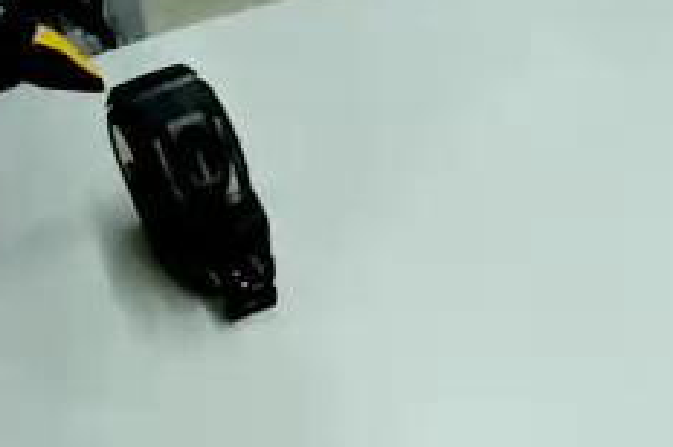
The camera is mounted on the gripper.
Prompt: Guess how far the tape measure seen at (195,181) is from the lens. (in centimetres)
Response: 26.3 centimetres.

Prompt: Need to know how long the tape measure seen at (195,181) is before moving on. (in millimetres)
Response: 123 millimetres.

